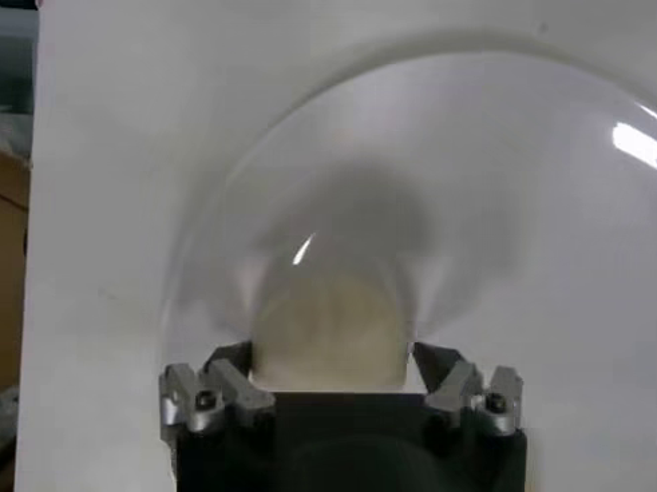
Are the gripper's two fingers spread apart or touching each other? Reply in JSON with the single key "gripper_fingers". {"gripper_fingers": "spread apart"}
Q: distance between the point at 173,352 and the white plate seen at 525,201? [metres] Approx. 0.206 m.
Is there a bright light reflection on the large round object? Yes, there is.
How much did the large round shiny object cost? Can't tell from the photo.
